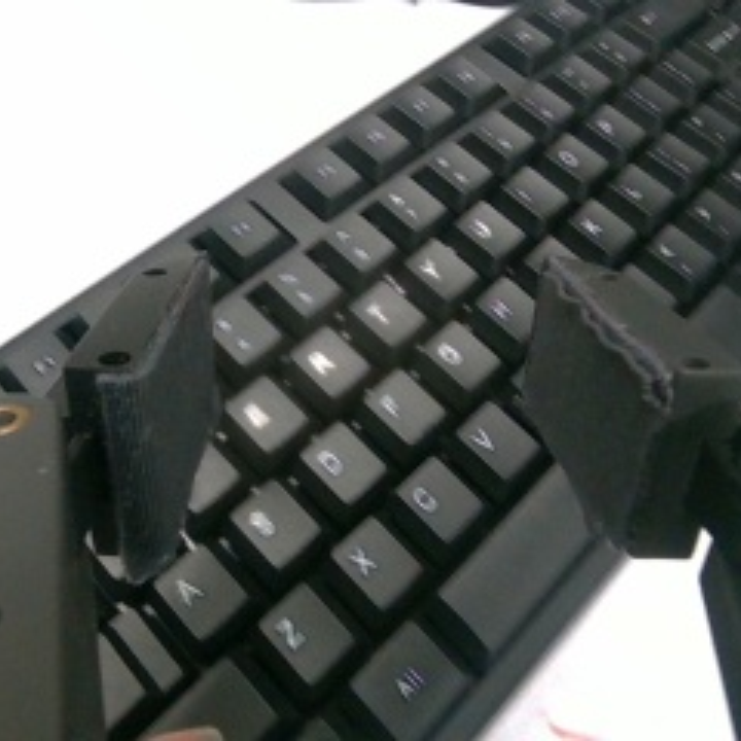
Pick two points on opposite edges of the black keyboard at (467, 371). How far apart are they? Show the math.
True size ≈ 13.0 cm
Opposite edges: (315, 141), (603, 576)
Size in pixels = sqrt((603 - 315)^2 + (576 - 141)^2) = 522 px
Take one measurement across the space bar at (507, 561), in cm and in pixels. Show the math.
True size ≈ 1.5 cm
Opposite edges: (486, 542), (546, 596)
Size in pixels = sqrt((546 - 486)^2 + (596 - 542)^2) = 81 px
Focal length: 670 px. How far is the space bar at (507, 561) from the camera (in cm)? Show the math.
Depth = focal length * true size / size in pixels = 670 * 1.5 / 81 = 12.4 cm
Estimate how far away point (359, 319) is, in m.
0.157
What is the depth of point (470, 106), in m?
0.192
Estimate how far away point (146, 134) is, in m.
0.207
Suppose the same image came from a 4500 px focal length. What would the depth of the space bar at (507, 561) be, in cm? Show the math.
Depth = focal length * true size / size in pixels = 4500 * 1.5 / 81 = 83.3 cm
